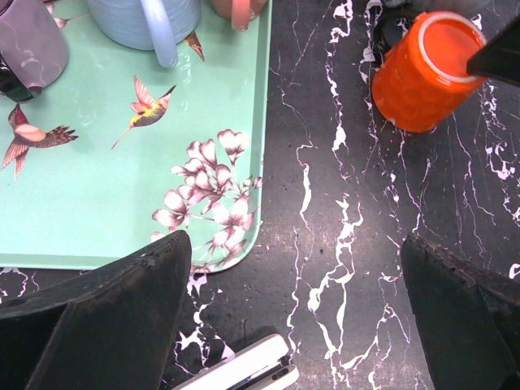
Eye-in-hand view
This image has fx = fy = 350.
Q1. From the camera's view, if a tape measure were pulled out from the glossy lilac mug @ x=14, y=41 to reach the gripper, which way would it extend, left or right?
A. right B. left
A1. A. right

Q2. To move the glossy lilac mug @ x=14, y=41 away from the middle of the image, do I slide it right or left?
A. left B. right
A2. A. left

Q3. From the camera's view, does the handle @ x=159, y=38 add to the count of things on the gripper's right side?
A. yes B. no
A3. B. no

